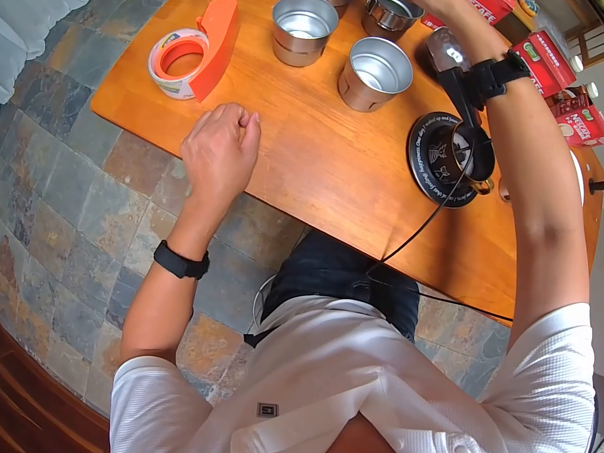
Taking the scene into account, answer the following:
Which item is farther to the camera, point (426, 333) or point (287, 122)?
point (426, 333)

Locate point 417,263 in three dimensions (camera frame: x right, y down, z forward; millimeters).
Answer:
(165, 54, 373)

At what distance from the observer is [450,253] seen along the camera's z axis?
14.90 inches

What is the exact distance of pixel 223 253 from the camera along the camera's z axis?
1.08 metres

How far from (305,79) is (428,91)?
0.649ft

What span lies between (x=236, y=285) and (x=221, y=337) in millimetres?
253

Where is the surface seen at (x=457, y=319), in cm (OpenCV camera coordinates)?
(83.0, 50.2, 126.9)

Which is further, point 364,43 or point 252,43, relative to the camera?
point 252,43

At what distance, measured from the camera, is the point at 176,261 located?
293 mm

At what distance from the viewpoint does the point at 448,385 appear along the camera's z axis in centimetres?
24.2

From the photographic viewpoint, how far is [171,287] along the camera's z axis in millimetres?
292

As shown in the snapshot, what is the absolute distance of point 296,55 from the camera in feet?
1.07

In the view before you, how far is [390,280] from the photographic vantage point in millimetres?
565

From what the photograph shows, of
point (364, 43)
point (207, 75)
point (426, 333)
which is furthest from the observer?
point (426, 333)

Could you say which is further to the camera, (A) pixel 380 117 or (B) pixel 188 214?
(A) pixel 380 117

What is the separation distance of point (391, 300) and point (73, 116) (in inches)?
62.97

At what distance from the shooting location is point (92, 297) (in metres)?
1.03

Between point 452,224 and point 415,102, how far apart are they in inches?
7.61

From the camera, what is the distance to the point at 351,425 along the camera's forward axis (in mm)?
195

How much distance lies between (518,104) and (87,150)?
1484 mm

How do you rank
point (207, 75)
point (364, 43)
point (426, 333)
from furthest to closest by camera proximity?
point (426, 333)
point (207, 75)
point (364, 43)

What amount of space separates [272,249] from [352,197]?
2.611ft

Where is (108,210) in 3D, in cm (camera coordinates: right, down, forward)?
(-85.6, -6.1, 101.8)
